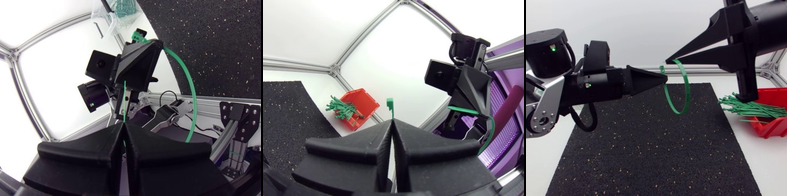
The z-distance from the camera to point (496, 105) is two hundred fourteen centimetres.
The red box at (361, 105) is at a depth of sixty-nine centimetres.
The camera sees point (424, 38) at a depth of seventy-one centimetres.
Point (362, 43) has a depth from the camera of seventy-seven centimetres.
Comparing point (397, 10) and point (327, 35), the more distant object is point (397, 10).
From the lens, point (396, 126) is about eight centimetres away.
Seen from the camera, point (443, 21) lies at a depth of sixty-five centimetres.
